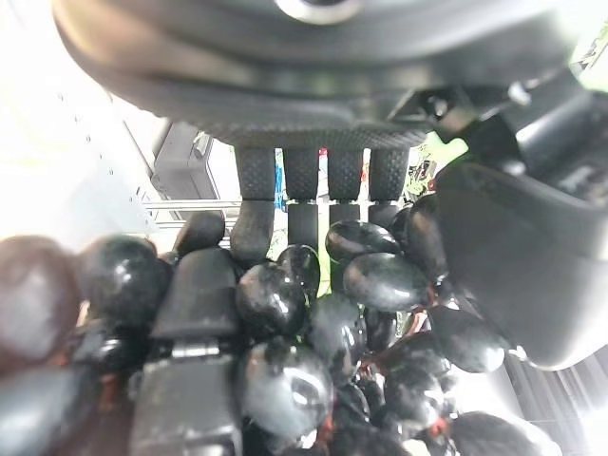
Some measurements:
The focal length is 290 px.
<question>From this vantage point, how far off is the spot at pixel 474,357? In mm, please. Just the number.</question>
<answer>73</answer>
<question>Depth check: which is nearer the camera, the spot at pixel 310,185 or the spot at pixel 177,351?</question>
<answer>spot at pixel 177,351</answer>
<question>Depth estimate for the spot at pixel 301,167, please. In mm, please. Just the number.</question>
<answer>115</answer>
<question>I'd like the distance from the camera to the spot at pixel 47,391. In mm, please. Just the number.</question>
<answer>74</answer>
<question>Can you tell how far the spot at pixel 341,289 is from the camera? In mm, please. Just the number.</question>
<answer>87</answer>
